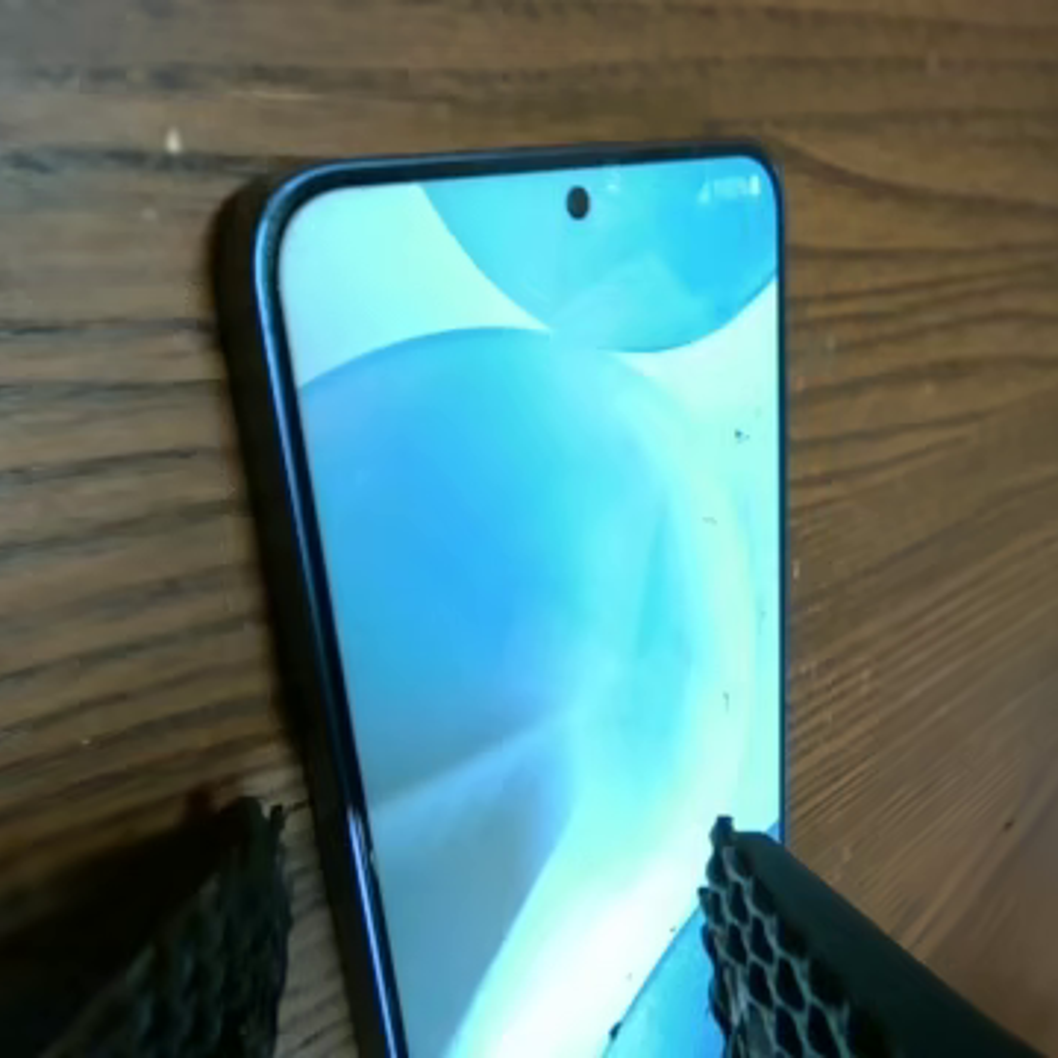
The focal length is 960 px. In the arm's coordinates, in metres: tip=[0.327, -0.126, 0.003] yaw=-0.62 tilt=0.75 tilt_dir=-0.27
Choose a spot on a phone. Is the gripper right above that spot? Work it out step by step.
Phone: at (506, 310)
Going straight down, the gripper lands at: (432, 826)
Error right in the image ≈ 0.010 m
Error up in the image ≈ 0.054 m
Image right, in the arm's axes = (cos(yaw), sin(yaw)) = (cos(-0.62), sin(-0.62)) = (0.814, -0.581)
Image up, in the arm's axes = (-sin(yaw), cos(yaw)) = (0.581, 0.814)
Move = error right · image right + error up · image up = 0.010 · (0.814, -0.581) + 0.054 · (0.581, 0.814) = (0.040, 0.038) m
Target = tip + move = (0.327, -0.126) + (0.040, 0.038) = (0.367, -0.088) m
Distance to move = √(0.040² + 0.038²) = 0.055 m
Lined up (within 0.02 m)? 0.055 ≥ 0.02, so no
